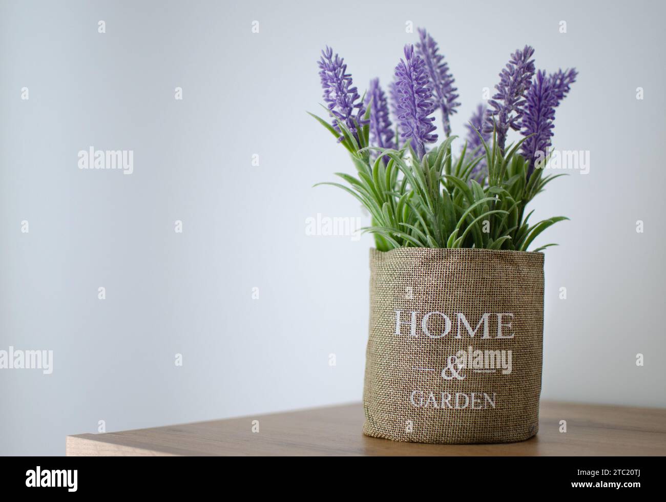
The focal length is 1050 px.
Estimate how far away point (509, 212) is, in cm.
57.8
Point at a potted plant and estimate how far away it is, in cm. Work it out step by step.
Pixel: (451, 246)
Endpoints: (421, 29), (461, 442)
Apparent size = √((461 − 421)² + (442 − 29)²) = 415 px
Actual size ≈ 22.4 cm
Depth = focal length × actual size ÷ apparent size = 1050 × 22.4 ÷ 415 = 56.7 cm
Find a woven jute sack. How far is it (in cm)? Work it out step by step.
Pixel: (453, 344)
Endpoints: (437, 442), (471, 249)
Apparent size = √((471 − 437)² + (442 − 249)²) = 196 px
Actual size ≈ 10.3 cm
Depth = focal length × actual size ÷ apparent size = 1050 × 10.3 ÷ 196 = 55.2 cm
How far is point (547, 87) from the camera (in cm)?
60.0
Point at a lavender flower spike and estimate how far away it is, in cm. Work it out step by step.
Pixel: (414, 102)
Endpoints: (408, 44), (421, 158)
Apparent size = √((421 − 408)² + (158 − 44)²) = 115 px
Actual size ≈ 6.1 cm
Depth = focal length × actual size ÷ apparent size = 1050 × 6.1 ÷ 115 = 55.7 cm
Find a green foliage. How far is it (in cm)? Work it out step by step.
Pixel: (444, 195)
Endpoints: (318, 183), (566, 219)
Apparent size = √((566 − 318)² + (219 − 183)²) = 251 px
Actual size ≈ 13.9 cm
Depth = focal length × actual size ÷ apparent size = 1050 × 13.9 ÷ 251 = 58.1 cm
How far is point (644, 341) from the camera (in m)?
0.720
